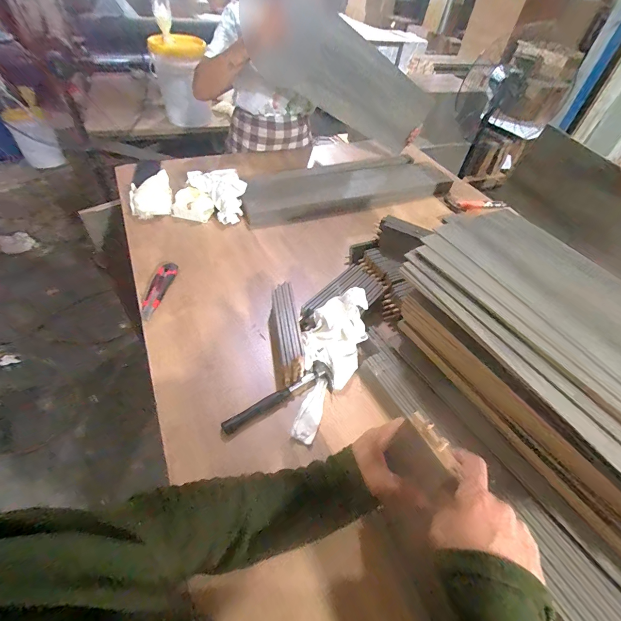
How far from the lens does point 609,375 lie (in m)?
0.55

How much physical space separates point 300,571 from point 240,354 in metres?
0.38

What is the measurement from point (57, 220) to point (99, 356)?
1.06 m

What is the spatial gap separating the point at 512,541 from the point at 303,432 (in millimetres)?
362

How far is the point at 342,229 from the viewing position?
99.8cm

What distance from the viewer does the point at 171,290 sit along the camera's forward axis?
78.1cm

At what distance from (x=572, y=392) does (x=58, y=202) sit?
8.711ft

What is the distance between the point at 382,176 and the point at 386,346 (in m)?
0.79

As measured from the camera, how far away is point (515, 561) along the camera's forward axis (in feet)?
0.83

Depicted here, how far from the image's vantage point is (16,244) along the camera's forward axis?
6.364ft

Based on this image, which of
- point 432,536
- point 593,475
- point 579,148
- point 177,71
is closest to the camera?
point 432,536

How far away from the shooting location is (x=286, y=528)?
371mm

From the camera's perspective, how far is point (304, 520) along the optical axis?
37.6cm

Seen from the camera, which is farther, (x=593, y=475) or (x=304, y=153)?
(x=304, y=153)

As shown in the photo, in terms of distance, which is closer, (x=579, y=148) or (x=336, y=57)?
(x=579, y=148)

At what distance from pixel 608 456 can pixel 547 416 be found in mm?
94

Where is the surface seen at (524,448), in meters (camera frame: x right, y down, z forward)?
(0.397, 0.255, 0.606)

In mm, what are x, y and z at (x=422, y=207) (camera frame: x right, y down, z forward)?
(392, -358, 1138)

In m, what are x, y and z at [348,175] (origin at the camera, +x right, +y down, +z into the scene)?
(0.136, -0.480, 1.163)

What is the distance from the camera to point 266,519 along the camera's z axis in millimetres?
365

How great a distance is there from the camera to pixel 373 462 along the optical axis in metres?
0.37

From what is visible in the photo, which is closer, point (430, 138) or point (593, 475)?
point (593, 475)

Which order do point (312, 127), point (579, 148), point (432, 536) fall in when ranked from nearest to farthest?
point (432, 536) → point (579, 148) → point (312, 127)
